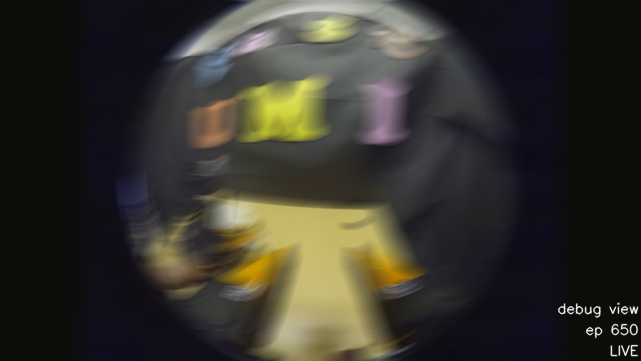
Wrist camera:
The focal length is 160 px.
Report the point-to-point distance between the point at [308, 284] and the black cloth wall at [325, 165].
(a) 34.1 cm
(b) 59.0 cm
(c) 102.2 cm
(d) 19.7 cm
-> (b) 59.0 cm
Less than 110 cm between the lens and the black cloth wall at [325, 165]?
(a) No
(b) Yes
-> (b) Yes
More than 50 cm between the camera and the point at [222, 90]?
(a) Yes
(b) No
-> (a) Yes
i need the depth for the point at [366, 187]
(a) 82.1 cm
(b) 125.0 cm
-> (a) 82.1 cm
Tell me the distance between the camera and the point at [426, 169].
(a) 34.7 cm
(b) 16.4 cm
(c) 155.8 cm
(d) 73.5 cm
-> (d) 73.5 cm
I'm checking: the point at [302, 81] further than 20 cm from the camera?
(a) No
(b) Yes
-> (b) Yes
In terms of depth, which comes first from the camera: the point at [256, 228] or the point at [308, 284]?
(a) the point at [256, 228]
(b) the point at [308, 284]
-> (b) the point at [308, 284]
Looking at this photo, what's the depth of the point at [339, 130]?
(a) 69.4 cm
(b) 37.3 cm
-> (a) 69.4 cm
